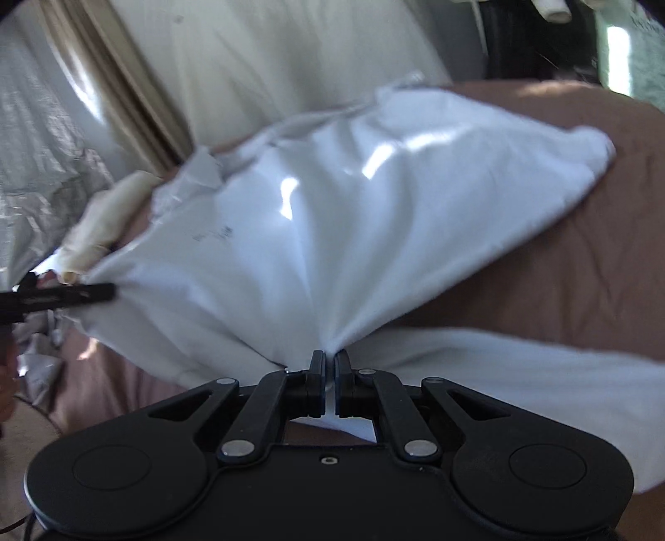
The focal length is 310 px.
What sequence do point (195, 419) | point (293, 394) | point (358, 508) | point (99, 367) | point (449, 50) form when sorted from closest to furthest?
point (358, 508), point (195, 419), point (293, 394), point (99, 367), point (449, 50)

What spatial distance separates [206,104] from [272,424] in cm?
107.8

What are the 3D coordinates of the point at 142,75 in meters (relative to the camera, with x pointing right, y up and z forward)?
(-0.800, 0.919, 0.922)

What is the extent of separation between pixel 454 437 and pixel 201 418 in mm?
60

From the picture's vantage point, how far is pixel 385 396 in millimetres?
79

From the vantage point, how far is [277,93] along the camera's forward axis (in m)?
0.712

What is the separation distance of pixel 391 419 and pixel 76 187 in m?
1.428

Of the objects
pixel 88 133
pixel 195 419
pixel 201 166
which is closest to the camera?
pixel 195 419

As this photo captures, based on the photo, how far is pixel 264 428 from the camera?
2.48 inches

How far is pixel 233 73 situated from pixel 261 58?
126 millimetres

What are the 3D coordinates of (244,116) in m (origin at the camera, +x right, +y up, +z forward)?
(-0.261, 0.537, 0.836)

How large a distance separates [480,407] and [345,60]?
846mm

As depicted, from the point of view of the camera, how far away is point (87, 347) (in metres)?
0.354

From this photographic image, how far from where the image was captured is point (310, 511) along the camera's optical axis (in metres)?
0.041

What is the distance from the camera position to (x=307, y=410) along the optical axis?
0.303ft

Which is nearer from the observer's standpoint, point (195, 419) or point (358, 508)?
point (358, 508)

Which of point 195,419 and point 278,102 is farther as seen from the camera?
point 278,102

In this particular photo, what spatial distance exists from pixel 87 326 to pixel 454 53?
3.251 ft

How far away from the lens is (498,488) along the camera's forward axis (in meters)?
0.041

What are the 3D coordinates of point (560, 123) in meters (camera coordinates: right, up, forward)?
(0.306, 0.219, 0.281)

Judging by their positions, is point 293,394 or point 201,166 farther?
point 201,166

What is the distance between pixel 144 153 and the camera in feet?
3.448

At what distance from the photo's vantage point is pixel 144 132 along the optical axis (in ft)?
3.439
